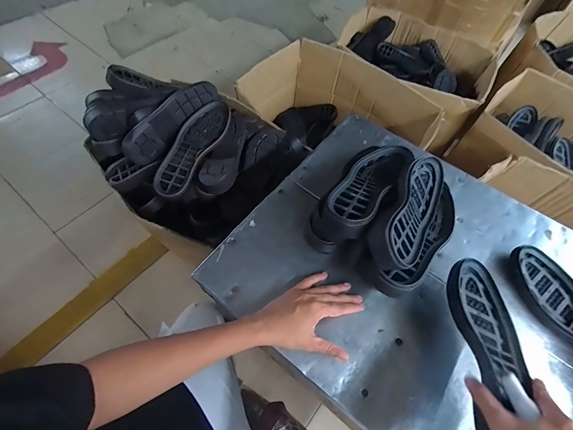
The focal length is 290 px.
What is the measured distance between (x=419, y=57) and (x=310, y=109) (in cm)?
53.1

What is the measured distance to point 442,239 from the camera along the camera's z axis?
0.47 metres

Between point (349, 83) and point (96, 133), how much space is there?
904mm

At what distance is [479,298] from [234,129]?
616mm

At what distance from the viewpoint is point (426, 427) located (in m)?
0.38

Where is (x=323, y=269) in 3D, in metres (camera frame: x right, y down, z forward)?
(0.061, 0.089, 0.478)

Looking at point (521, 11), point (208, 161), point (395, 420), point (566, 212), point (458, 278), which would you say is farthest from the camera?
point (521, 11)

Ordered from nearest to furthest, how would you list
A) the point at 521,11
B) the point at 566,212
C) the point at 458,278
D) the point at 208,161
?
the point at 458,278 → the point at 208,161 → the point at 566,212 → the point at 521,11

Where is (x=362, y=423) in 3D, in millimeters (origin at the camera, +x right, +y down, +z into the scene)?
(98, 268, 375)

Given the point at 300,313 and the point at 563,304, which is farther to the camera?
the point at 563,304

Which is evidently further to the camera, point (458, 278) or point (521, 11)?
point (521, 11)

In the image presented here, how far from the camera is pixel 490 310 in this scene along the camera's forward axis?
0.42 metres

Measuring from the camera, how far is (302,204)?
512 millimetres

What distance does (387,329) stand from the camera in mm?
436

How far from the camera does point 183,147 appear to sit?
695mm

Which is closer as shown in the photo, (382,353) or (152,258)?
(382,353)

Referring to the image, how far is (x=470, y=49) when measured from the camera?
3.942 ft

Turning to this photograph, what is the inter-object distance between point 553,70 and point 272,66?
3.480ft

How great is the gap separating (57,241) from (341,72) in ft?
4.45

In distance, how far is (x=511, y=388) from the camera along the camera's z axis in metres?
0.32

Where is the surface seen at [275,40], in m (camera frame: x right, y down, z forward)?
(-0.067, -1.102, 1.844)

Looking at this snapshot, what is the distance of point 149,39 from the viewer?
6.039 ft

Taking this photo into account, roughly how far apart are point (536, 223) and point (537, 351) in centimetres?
23.9
